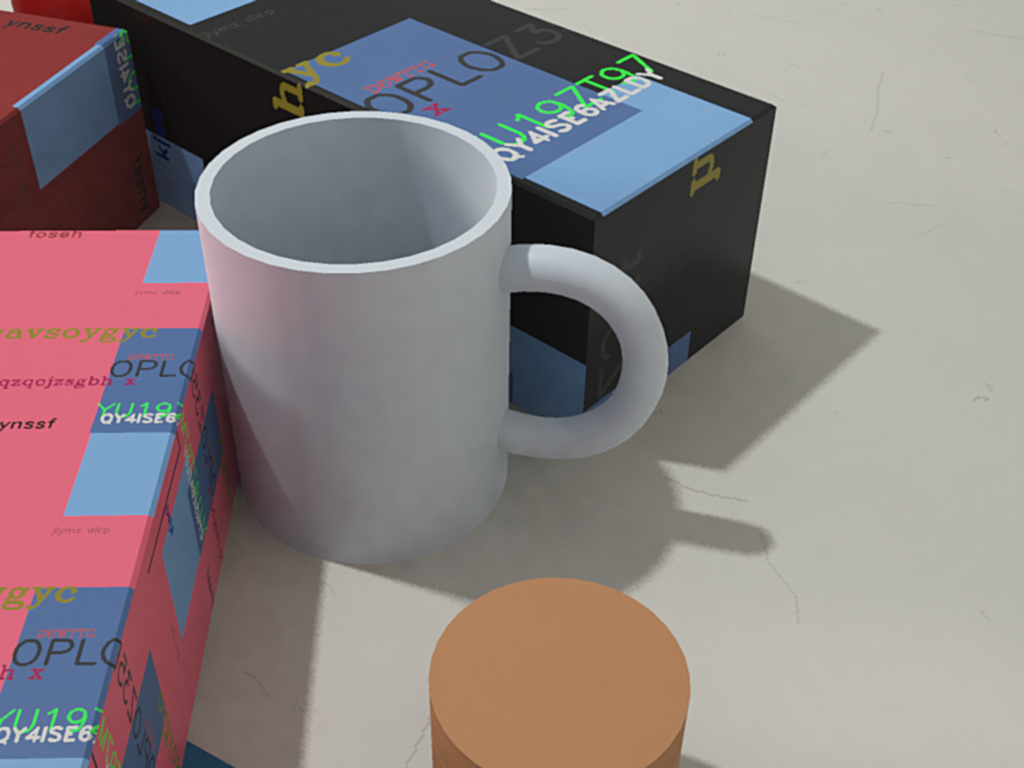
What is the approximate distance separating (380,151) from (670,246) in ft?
0.248

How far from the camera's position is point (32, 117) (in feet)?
1.118

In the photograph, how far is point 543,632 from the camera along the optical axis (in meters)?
0.226

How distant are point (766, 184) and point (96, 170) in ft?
0.710

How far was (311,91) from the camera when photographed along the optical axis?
0.332 m

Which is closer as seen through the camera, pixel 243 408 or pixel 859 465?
pixel 243 408

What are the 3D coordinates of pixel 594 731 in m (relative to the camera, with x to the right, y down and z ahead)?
(0.014, 0.057, 0.210)

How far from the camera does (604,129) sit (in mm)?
316

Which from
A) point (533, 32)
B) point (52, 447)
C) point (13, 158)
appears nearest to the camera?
point (52, 447)

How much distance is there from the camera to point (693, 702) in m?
0.265

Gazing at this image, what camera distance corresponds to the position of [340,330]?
0.825 feet

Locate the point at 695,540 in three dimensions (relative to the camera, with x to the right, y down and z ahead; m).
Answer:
(0.044, 0.037, 0.302)

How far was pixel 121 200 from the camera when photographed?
0.390 m

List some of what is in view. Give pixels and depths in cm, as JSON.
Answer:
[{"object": "mug", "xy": [392, 345], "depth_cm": 25.5}]

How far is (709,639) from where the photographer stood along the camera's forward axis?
0.278m

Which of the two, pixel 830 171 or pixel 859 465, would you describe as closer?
pixel 859 465

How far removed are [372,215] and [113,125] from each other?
0.116 metres

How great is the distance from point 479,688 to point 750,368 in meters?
0.164
